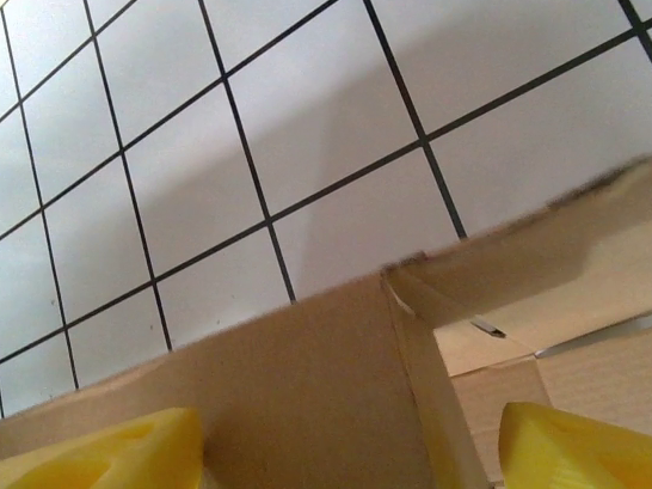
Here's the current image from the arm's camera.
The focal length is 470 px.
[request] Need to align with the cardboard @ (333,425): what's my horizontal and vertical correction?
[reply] Approximately 0.3 cm to the left and 1.1 cm up.
